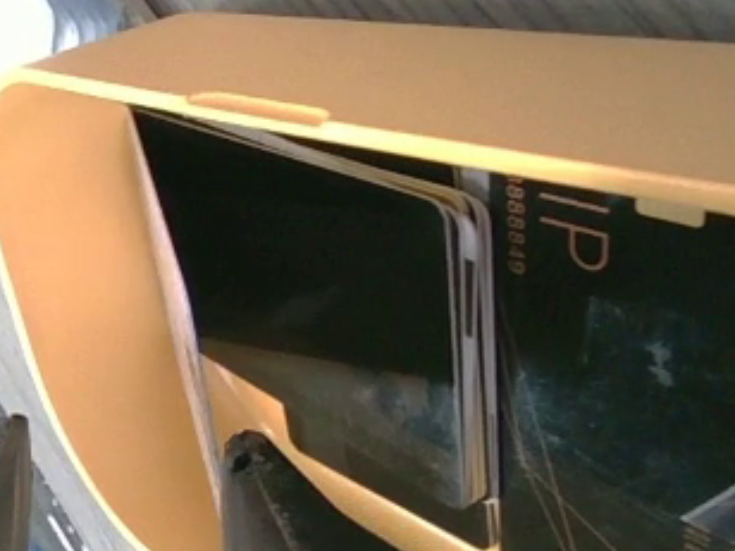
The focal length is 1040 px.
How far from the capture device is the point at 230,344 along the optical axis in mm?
206

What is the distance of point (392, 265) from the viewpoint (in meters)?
0.166

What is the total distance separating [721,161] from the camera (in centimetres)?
9.4

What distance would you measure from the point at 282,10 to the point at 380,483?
0.285 ft

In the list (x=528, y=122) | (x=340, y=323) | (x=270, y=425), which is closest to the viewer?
(x=528, y=122)

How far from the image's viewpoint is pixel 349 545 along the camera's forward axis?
0.100 metres

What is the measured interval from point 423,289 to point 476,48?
4.3 cm

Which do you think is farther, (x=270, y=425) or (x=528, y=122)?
(x=270, y=425)

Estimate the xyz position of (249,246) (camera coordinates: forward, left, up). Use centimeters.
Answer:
(18.8, 2.2, 0.5)

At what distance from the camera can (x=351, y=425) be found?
7.60 inches

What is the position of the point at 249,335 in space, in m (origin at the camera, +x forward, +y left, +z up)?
(0.200, 0.023, -0.012)

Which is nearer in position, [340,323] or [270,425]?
[340,323]

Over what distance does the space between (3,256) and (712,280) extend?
0.128 m

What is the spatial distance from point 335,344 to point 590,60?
0.250ft

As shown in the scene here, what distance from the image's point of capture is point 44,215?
19.6 centimetres

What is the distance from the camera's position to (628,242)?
13.5 cm

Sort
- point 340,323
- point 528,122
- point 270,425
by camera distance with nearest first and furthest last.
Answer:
point 528,122, point 340,323, point 270,425

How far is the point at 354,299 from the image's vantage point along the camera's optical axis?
176 mm

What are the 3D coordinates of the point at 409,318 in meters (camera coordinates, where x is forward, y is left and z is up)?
(0.169, -0.006, -0.007)

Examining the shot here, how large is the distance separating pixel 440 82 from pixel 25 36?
0.123 metres

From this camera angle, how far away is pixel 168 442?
21.8 cm

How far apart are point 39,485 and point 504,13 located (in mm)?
309
